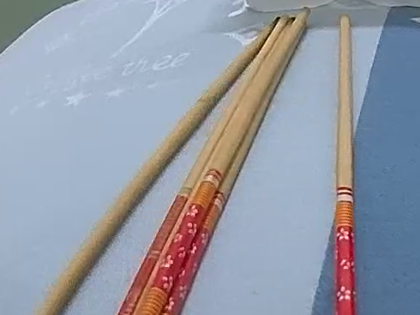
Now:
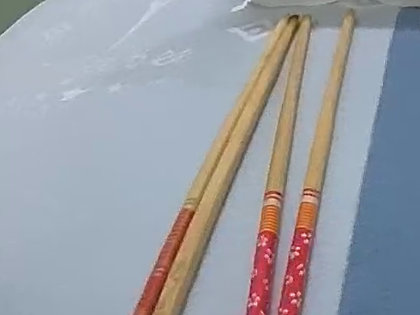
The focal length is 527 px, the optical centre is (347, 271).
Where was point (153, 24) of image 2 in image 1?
[154, 31]
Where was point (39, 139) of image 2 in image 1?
[45, 141]
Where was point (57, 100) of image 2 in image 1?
[63, 105]
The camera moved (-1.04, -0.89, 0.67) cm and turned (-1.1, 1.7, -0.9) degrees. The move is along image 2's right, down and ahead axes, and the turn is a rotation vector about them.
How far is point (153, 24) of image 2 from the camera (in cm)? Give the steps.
Match in image 1: (154, 31)
Lens distortion: too large to triangulate
Estimated depth ≈ 30.0 cm
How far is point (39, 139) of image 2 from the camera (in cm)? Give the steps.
Match in image 1: (45, 141)
Lens distortion: too large to triangulate
Estimated depth ≈ 22.8 cm
